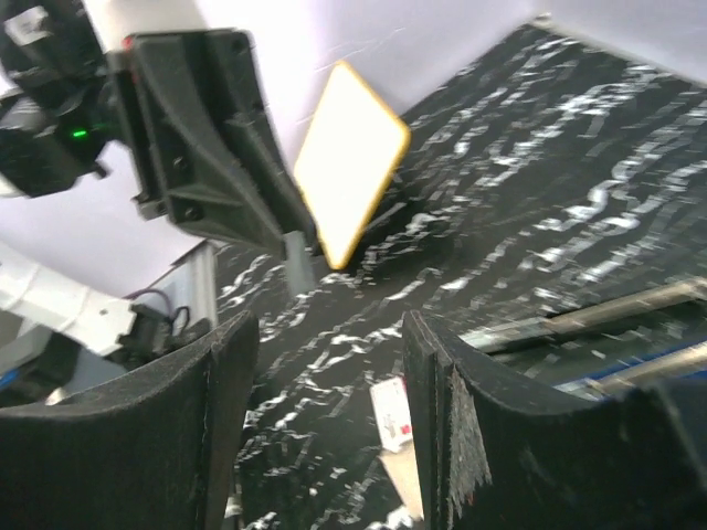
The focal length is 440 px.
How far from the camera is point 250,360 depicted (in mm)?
137

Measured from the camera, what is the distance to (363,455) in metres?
0.45

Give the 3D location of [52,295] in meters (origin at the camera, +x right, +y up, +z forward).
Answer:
(-0.353, -0.031, 0.502)

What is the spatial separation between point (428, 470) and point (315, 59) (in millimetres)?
731

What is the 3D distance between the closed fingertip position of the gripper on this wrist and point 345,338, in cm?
41.2

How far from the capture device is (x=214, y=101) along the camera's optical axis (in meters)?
0.24

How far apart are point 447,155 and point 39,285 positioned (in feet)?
1.83

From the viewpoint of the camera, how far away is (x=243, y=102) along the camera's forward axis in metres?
0.23

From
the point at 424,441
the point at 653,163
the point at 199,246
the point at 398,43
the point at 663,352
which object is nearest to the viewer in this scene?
the point at 424,441

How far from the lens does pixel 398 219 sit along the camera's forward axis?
0.63 meters

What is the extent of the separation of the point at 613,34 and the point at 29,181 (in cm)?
70.4

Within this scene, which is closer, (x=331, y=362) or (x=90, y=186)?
(x=331, y=362)

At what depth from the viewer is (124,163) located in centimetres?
74.7

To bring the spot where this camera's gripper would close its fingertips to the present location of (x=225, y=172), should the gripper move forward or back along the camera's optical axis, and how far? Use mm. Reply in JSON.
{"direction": "forward", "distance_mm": 69}

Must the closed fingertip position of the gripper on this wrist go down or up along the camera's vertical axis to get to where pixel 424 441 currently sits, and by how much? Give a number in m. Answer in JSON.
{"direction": "down", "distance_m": 0.029}

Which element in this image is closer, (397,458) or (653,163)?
(397,458)

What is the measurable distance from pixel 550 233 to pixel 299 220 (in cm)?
35.6

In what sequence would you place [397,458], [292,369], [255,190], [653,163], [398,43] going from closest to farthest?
1. [255,190]
2. [397,458]
3. [653,163]
4. [292,369]
5. [398,43]

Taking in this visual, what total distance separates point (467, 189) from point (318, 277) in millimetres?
247

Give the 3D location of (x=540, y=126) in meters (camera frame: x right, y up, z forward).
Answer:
(0.253, 0.193, 0.585)

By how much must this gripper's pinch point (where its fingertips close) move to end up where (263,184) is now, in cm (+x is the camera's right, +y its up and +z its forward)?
(-4.1, 6.2, 8.7)

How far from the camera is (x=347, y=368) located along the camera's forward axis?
527 millimetres

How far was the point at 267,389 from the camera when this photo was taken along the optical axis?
1.887 ft

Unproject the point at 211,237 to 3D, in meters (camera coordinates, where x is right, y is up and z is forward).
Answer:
(-0.081, 0.018, 0.247)

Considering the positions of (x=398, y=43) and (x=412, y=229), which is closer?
(x=412, y=229)

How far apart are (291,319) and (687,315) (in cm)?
45.9

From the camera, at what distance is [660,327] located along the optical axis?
37.5 cm
